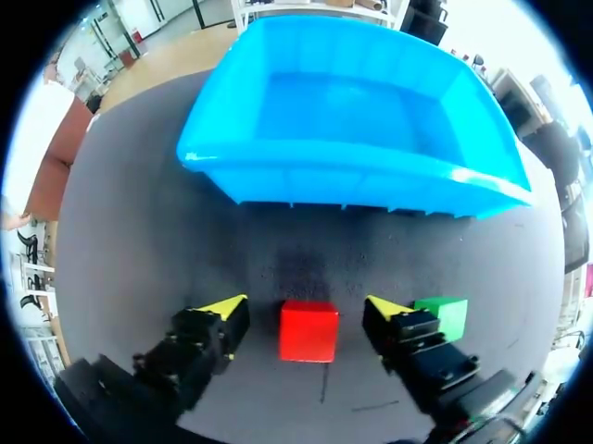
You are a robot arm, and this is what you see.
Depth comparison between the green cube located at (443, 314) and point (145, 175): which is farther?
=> Looks like point (145, 175).
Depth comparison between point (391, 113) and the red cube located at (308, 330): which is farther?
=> Looks like point (391, 113).
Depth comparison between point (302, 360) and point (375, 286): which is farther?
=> Looks like point (375, 286).
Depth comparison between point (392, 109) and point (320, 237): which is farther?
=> Looks like point (392, 109).
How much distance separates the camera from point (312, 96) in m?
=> Somewhere near 0.147 meters.
